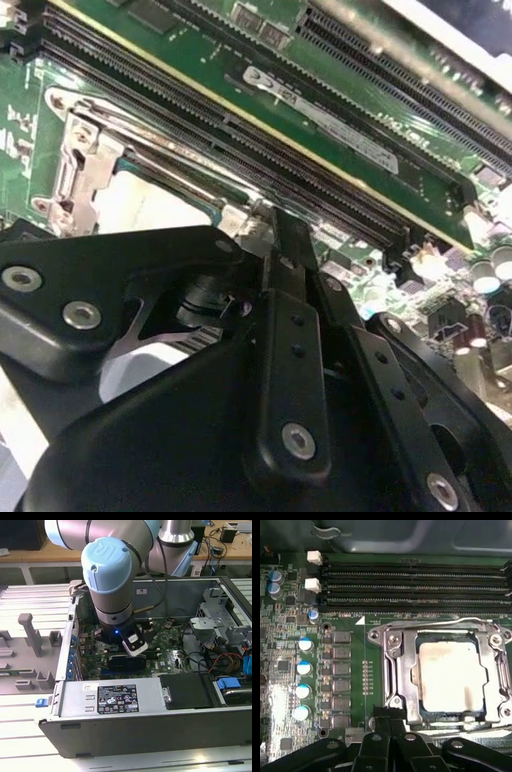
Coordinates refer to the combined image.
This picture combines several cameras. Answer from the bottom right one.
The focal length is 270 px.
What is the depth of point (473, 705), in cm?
16.7
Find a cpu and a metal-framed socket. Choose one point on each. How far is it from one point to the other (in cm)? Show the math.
Cpu: pixel (451, 674), depth ≈ 17.2 cm
Metal-framed socket: pixel (393, 654), depth ≈ 17.7 cm
Offset across the image ≈ 3.9 cm
Depth offset = 17.7 − 17.2 = 0.5 cm
Total distance = √(offset across the image² + depth offset²) = √(3.9² + 0.5²) = 3.9 cm
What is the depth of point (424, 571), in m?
0.199
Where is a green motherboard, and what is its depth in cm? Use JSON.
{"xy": [265, 633], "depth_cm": 17.8}
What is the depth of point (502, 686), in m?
0.175
